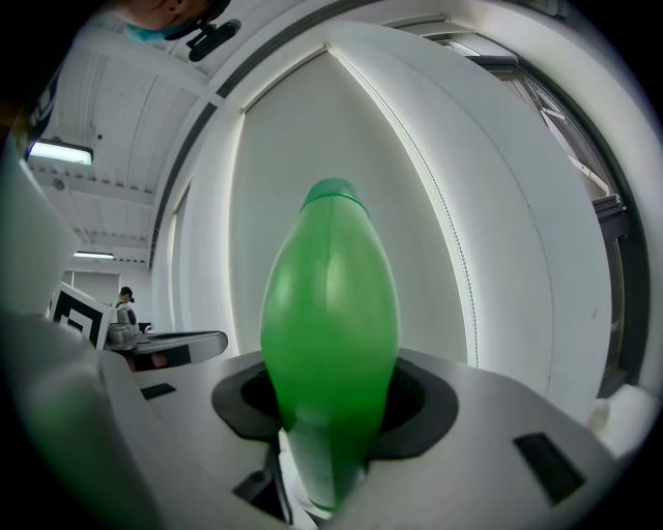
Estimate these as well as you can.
By my estimate, the surface at column 447, row 244 is 25.9 centimeters from the camera.
In this image, the depth of the surface at column 386, row 245 is roughly 31.5 centimeters.
The distance of the surface at column 260, row 166 from the surface at column 243, row 231 is about 28.9 centimeters.
